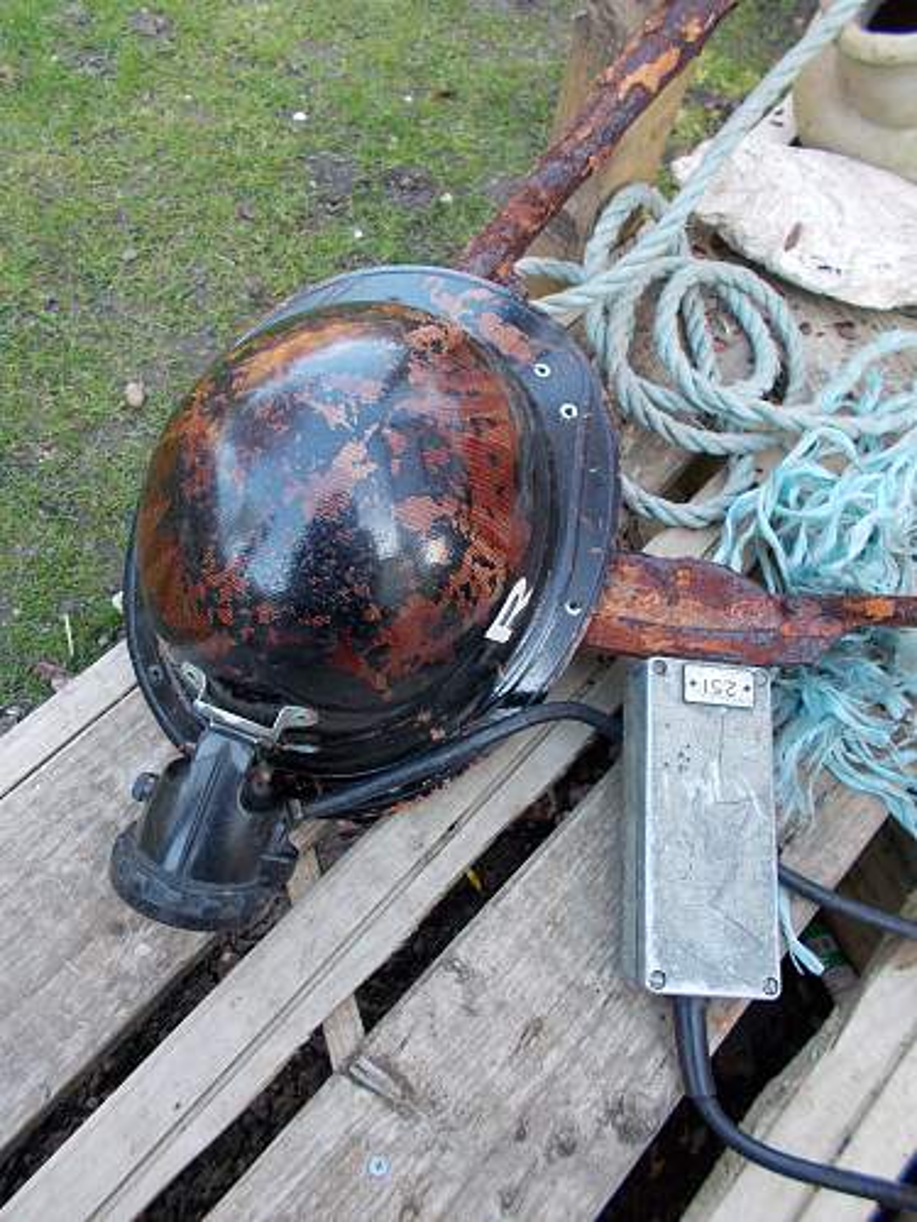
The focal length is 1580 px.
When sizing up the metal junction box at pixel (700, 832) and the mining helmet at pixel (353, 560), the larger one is the mining helmet.
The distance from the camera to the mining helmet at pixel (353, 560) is 25.2 inches.
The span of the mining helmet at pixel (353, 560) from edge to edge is 7.6 inches.
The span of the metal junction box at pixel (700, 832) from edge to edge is 2.7 inches.
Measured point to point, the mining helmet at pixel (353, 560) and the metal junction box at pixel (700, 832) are 8.4 inches apart.
